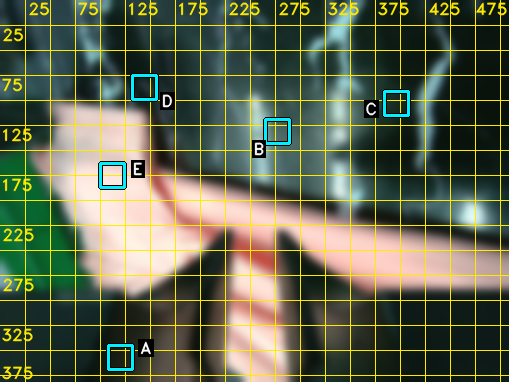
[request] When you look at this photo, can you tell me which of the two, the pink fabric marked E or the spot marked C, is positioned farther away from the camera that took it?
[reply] the pink fabric marked E
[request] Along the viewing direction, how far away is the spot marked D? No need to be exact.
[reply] 24 centimetres
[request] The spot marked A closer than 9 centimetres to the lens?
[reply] yes
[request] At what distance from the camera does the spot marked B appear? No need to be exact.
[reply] 19 centimetres
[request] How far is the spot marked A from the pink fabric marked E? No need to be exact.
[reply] 29 centimetres
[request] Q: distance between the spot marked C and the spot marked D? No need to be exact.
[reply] 19 centimetres
